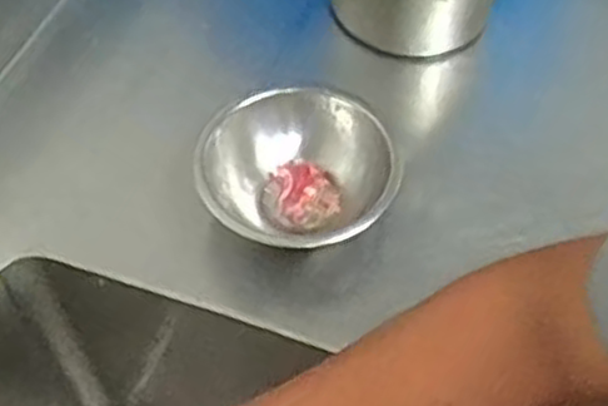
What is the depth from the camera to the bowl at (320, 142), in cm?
69.5
